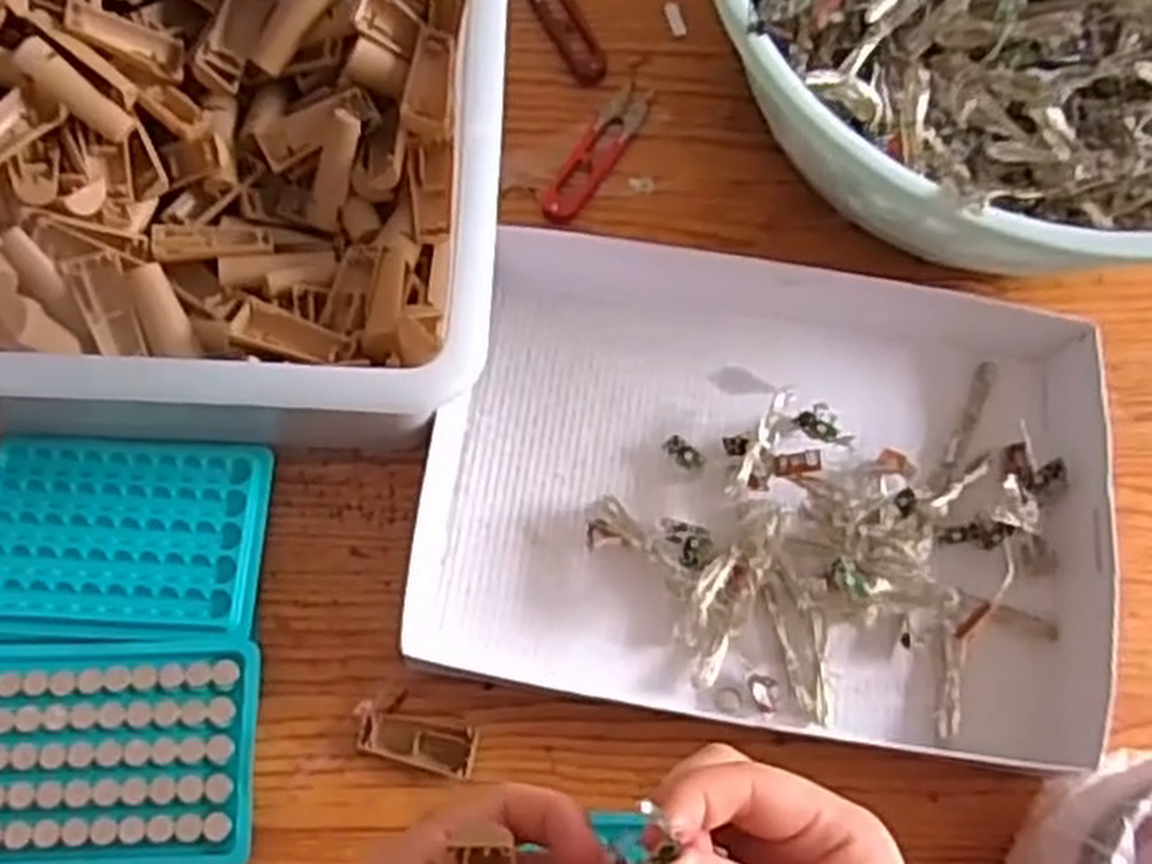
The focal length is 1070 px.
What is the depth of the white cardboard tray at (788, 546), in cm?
49.2
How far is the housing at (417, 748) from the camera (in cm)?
46.2
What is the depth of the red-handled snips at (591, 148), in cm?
56.9
